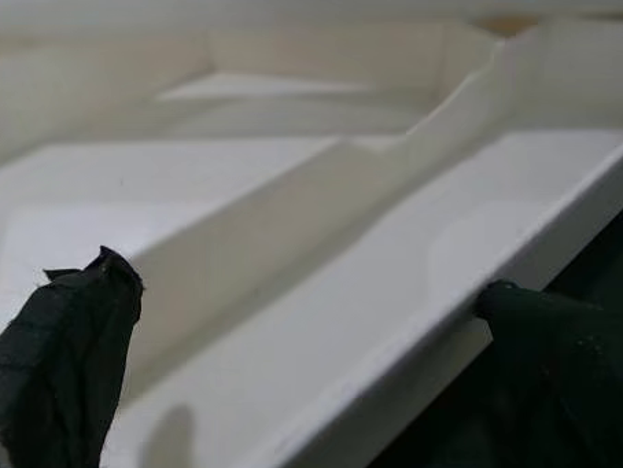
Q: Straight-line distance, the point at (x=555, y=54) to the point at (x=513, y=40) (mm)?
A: Roughly 24 mm.
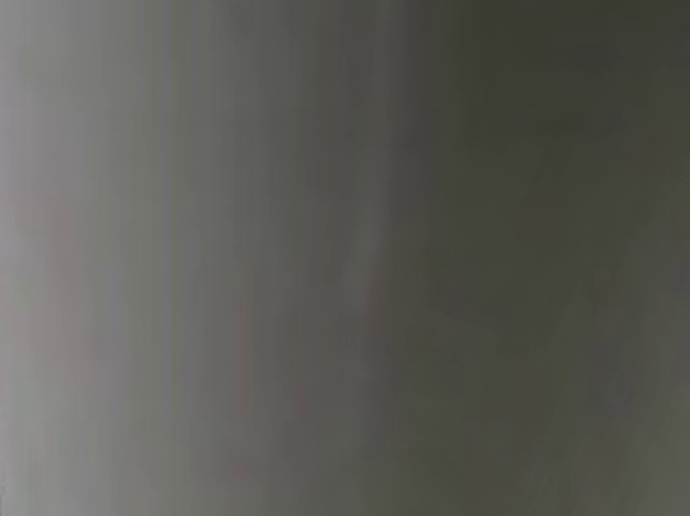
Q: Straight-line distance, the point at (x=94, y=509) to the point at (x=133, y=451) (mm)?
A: Roughly 6 mm.
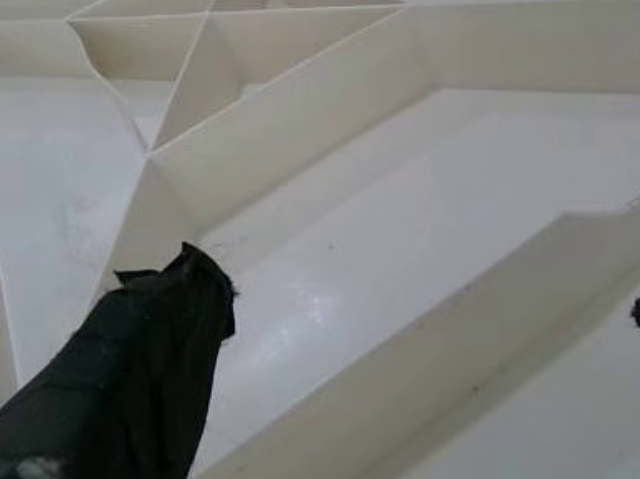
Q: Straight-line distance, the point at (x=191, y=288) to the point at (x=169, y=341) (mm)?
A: Roughly 12 mm.
